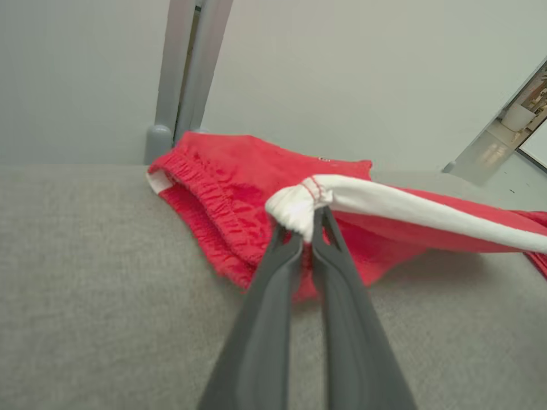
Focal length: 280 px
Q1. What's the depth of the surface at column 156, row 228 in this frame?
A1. 177 millimeters.

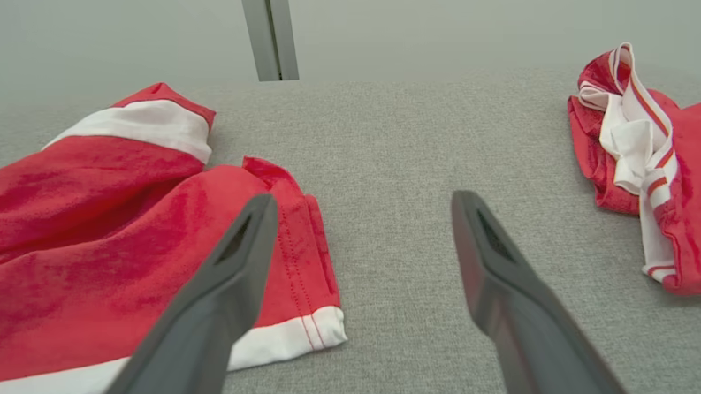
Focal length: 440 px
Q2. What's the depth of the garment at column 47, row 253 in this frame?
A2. 212 millimeters.

